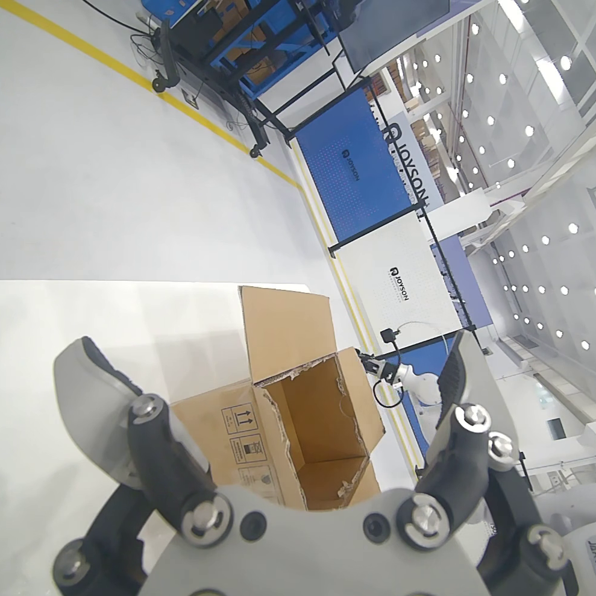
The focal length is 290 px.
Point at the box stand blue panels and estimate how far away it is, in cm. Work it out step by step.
Pixel: (358, 169)
Opposite edges: (314, 181), (387, 149)
Apparent span = √((387 - 314)² + (181 - 149)²) = 80 px
Actual span ≈ 87.6 cm
Depth = focal length · actual span / apparent span = 290 · 87.6 / 80 = 317.6 cm
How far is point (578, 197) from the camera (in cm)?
441.9
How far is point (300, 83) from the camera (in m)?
2.749
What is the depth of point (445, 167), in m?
5.503
